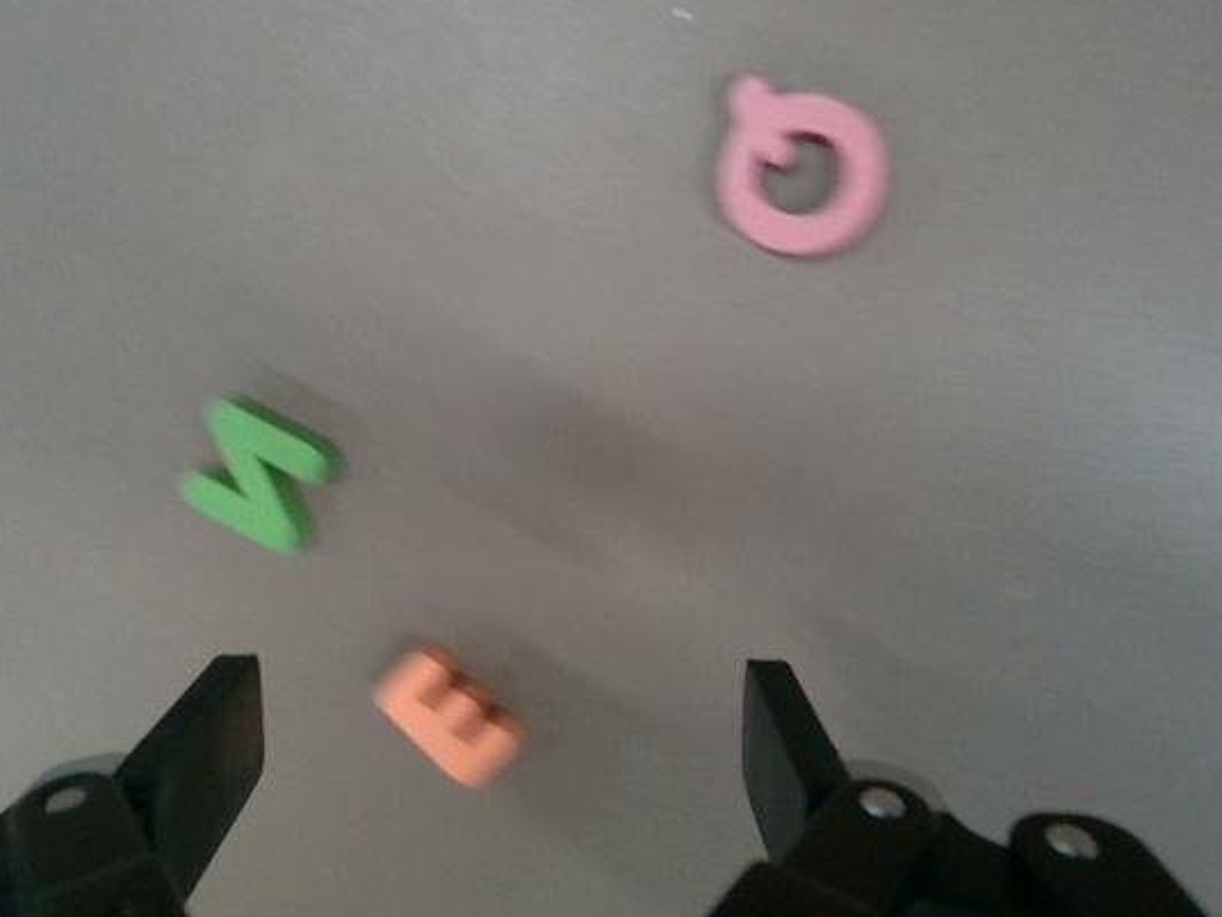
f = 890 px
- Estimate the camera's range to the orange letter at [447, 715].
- The range from the camera to the orange letter at [447, 715] is 218 mm.
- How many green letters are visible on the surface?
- One green letter.
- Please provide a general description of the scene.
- Three colored letter-shaped pieces lie spread out on a plain gray surface: a pink one toward the upper right, a green one on the left, and an orange one near the bottom. The black jaws of a gripper extend into view from the lower corners. The image is slightly blurred, and soft shadows fall across the surface.
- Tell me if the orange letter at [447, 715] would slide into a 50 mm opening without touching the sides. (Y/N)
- Y
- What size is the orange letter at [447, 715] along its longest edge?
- The longest visible dimension of the orange letter at [447, 715] is 37 mm.
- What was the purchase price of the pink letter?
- The price of the pink letter cannot be determined from the photo.
